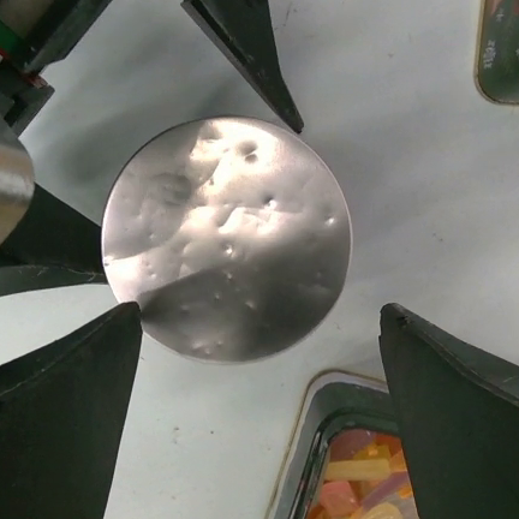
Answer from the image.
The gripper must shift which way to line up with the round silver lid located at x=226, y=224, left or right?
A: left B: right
A
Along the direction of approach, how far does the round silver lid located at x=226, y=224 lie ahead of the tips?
2 cm
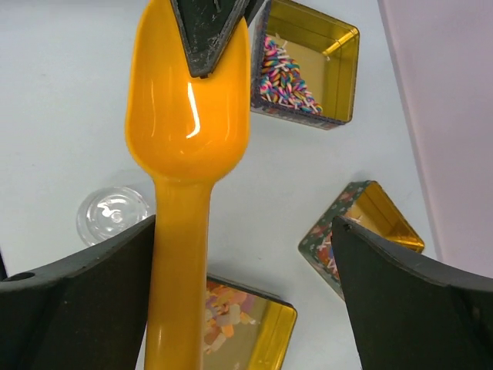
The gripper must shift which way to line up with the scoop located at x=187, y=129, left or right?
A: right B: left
B
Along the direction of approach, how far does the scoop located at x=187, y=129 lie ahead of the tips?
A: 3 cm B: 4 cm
B
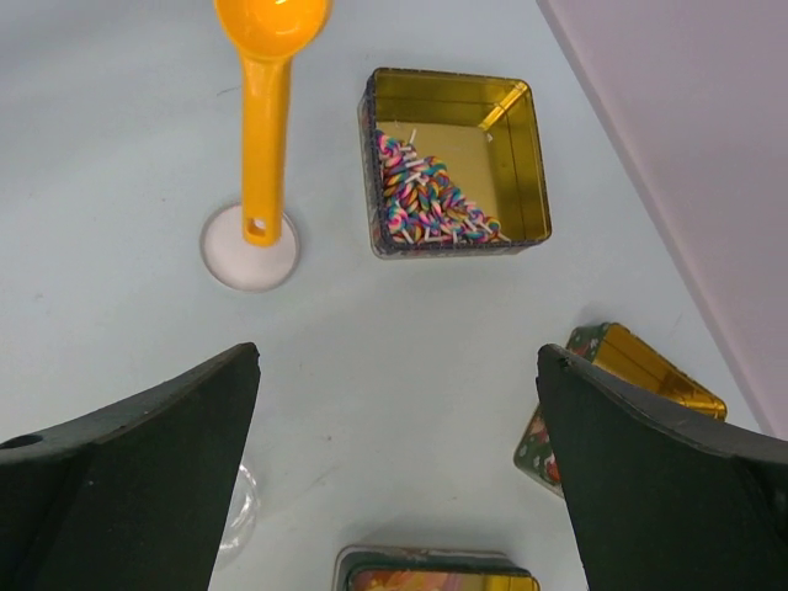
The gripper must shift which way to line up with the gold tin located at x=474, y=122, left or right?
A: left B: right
B
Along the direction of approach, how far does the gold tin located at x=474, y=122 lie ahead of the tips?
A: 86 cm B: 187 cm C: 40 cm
C
